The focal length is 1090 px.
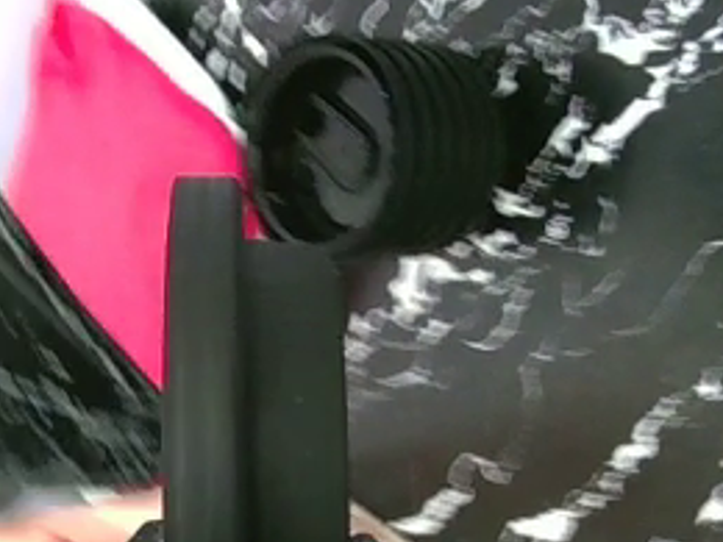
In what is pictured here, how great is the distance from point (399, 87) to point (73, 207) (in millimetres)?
266

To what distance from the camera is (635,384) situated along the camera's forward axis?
425 millimetres

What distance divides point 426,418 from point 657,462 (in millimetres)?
120

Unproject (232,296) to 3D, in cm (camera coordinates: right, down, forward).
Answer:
(-1.5, 0.3, 12.8)

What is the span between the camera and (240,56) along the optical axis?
586mm

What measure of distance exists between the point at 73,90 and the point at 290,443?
1.730 feet

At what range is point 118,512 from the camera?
19.21 inches

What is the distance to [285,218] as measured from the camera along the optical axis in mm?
452

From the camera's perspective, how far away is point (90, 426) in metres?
0.145

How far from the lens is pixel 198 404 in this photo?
12.1 centimetres

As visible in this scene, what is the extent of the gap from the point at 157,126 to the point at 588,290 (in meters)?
0.237

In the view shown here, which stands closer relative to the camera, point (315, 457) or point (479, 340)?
point (315, 457)

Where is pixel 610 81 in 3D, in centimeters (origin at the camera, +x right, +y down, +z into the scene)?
(9.3, -7.0, 42.7)

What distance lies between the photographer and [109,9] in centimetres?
61.9

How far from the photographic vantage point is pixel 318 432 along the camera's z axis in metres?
0.129

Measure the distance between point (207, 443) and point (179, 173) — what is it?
1.398ft

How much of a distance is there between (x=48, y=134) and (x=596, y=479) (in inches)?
14.86

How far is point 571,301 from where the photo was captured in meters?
0.444

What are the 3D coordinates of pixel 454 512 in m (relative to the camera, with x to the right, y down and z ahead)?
(0.043, 0.112, 0.495)
